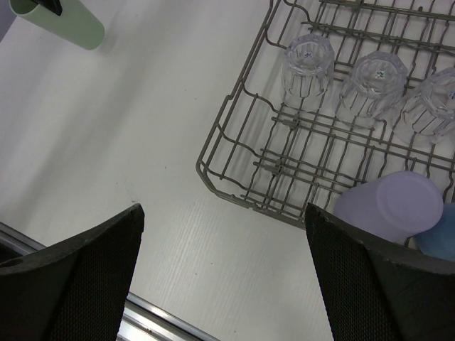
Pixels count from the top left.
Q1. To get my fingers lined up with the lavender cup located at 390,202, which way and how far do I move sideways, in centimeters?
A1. 16.0 cm to the right, more or less.

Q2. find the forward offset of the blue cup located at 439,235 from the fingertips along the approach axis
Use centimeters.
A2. 6.8 cm forward.

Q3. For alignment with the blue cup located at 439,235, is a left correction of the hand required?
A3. Nope.

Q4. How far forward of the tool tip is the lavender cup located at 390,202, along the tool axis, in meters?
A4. Estimated 0.067 m.

